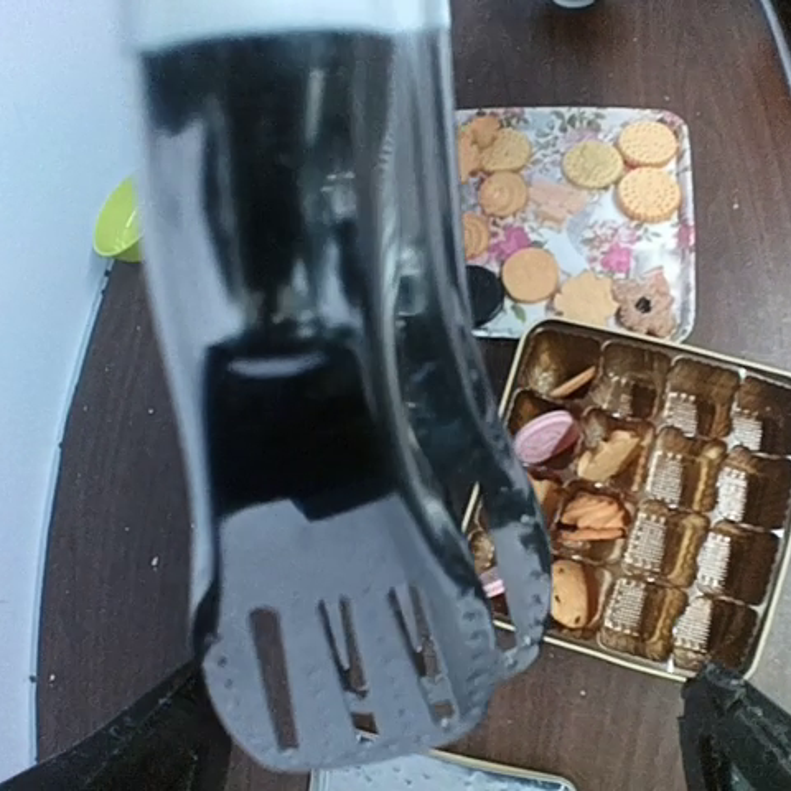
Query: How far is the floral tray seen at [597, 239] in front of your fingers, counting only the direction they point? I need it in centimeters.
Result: 34.2 cm
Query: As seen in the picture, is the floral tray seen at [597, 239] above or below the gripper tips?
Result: above
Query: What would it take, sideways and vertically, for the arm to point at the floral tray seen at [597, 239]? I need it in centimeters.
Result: 10.4 cm right; 4.4 cm up
